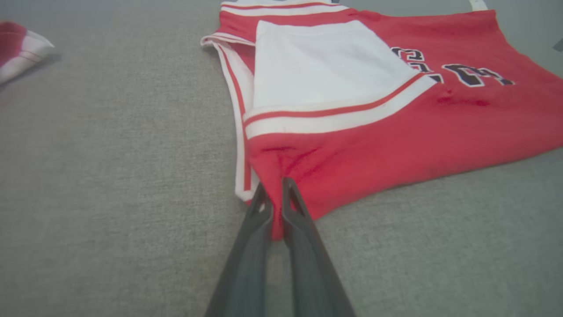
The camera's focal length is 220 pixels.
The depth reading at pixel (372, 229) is 5 inches.
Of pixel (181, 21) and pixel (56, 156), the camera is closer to pixel (56, 156).
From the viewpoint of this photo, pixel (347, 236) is 4 inches away.
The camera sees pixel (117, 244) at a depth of 4 inches.
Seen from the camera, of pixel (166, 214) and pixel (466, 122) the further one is pixel (466, 122).
